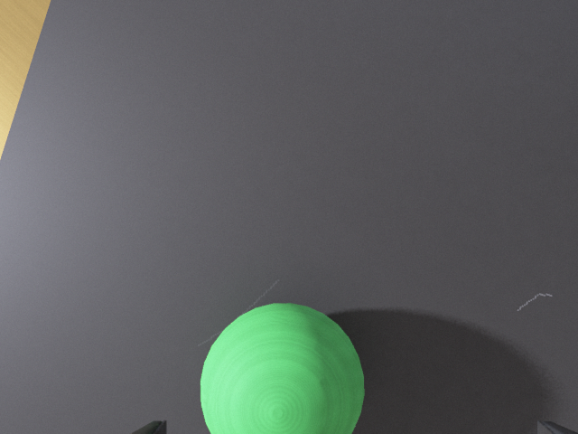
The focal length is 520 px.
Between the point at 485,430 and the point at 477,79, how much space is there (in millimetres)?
164

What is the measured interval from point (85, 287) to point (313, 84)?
14.3 centimetres

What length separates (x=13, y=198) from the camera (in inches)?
9.76

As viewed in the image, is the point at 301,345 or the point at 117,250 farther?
the point at 117,250

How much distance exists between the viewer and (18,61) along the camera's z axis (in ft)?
0.824

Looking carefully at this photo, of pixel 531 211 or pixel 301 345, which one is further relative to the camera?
pixel 531 211

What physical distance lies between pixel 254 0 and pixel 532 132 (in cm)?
14.6

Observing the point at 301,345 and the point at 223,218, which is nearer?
the point at 301,345

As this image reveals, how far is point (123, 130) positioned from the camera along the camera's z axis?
24.7cm

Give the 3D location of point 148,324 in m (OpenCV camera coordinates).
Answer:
(-0.065, 0.050, 0.243)

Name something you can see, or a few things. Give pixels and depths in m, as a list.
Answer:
- ball [282,375]: 0.177 m

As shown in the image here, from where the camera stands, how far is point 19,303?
0.246 meters

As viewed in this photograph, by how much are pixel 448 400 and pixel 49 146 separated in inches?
8.70

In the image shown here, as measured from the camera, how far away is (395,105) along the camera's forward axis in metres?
0.241

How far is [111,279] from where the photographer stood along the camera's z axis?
24.5 centimetres

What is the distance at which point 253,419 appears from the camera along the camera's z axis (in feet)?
0.578

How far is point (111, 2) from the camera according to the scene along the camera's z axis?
249mm

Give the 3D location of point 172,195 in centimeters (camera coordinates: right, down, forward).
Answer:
(-5.5, -1.0, 24.5)
